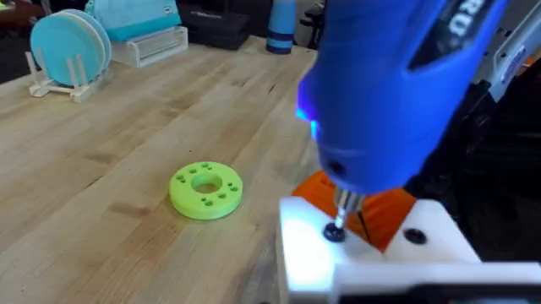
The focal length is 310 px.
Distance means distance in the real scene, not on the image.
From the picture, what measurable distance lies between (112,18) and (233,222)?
1.675ft

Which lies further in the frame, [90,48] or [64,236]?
[90,48]

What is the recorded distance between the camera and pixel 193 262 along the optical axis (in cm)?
31.2

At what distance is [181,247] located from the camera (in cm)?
32.4

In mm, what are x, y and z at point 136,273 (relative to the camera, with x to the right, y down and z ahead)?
(-126, 113, 295)

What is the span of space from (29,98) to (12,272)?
356 mm

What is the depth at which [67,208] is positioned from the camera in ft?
1.135

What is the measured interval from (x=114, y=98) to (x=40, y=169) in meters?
0.204

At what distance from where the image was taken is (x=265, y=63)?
0.785m

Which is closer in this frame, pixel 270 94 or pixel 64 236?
pixel 64 236

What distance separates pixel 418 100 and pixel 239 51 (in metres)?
0.809

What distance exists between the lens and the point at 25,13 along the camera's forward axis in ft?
3.994

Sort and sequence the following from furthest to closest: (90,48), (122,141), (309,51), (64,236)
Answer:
(309,51), (90,48), (122,141), (64,236)

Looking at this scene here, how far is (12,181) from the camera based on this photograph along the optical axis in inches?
14.49

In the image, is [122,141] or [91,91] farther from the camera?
[91,91]

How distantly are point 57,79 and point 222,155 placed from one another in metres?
0.345

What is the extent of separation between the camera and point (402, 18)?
0.242 feet

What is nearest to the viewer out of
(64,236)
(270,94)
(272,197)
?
(64,236)

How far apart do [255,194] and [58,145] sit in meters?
0.285

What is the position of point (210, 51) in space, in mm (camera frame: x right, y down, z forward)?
(-152, -271, 808)

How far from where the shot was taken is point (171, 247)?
0.323 meters

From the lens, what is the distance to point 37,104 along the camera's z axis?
508 mm

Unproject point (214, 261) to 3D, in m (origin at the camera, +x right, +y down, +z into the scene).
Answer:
(-0.055, 0.109, 0.315)
